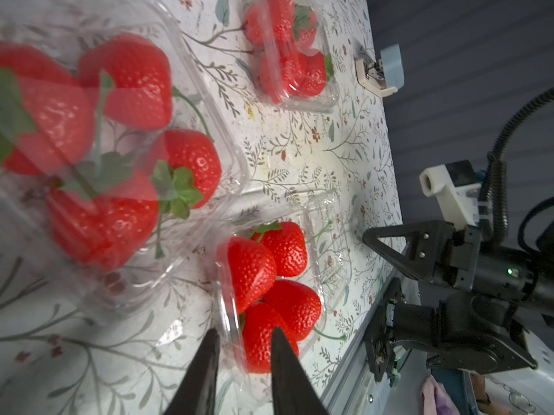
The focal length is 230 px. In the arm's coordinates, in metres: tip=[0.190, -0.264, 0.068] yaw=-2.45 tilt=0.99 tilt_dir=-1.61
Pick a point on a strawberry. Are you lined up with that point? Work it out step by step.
Strawberry: pixel (290, 297)
Spot straight below the gripper: (174, 316)
Error right in the picture ≈ 0.069 m
Error up in the picture ≈ 0.005 m
Picture right, in the arm's axes = (cos(yaw), sin(yaw)) = (cos(-2.45), sin(-2.45)) = (-0.770, -0.638)
Picture up, in the arm's axes = (-sin(yaw), cos(yaw)) = (0.638, -0.770)
Move = error right × picture right + error up × picture up = 0.069 × (-0.770, -0.638) + 0.005 × (0.638, -0.770) = (-0.050, -0.048) m
Goal = tip + move = (0.190, -0.264) + (-0.050, -0.048) = (0.140, -0.312) m
Length of the move = √((-0.050)² + (-0.048)²) = 0.069 m
Lined up (within 0.02 m)? 0.069 ≥ 0.02, so no
